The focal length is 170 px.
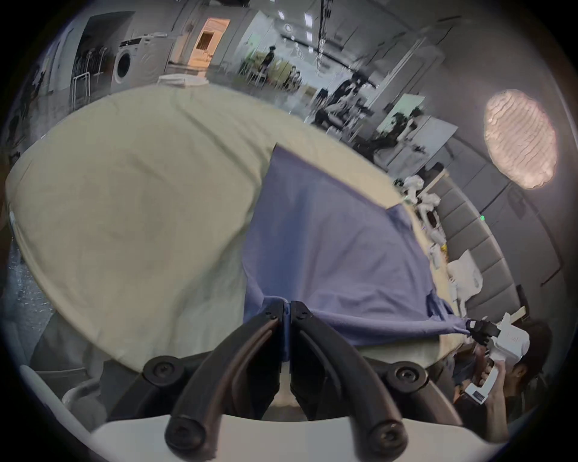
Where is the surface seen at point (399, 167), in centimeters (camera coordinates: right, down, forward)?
(214.6, -125.8, 273.8)

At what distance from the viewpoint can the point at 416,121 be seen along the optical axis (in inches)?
73.03

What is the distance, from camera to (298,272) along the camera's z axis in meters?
0.211

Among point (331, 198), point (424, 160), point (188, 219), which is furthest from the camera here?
point (424, 160)

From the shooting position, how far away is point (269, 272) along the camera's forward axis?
19.8 centimetres

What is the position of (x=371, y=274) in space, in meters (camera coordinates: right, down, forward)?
(0.153, 0.080, 0.287)

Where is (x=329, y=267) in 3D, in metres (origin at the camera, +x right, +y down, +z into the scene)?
(0.060, 0.054, 0.247)

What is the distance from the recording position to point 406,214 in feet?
1.830

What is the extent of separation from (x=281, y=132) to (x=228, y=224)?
468mm

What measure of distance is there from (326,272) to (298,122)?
0.799 m

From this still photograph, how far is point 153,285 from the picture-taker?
13.2 centimetres

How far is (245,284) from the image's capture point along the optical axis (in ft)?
0.604

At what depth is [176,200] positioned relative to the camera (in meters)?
0.201

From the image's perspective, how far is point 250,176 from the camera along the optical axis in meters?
0.302

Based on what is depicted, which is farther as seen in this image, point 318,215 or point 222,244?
point 318,215

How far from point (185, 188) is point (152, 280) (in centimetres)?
14.2

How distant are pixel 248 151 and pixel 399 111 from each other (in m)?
4.510

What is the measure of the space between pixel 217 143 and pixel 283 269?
0.994ft

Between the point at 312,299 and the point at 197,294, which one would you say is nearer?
the point at 197,294

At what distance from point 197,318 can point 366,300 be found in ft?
0.787

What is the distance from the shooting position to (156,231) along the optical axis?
163 millimetres

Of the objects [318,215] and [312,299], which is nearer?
[312,299]

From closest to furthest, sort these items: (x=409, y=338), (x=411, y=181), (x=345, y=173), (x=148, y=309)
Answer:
(x=148, y=309), (x=409, y=338), (x=345, y=173), (x=411, y=181)
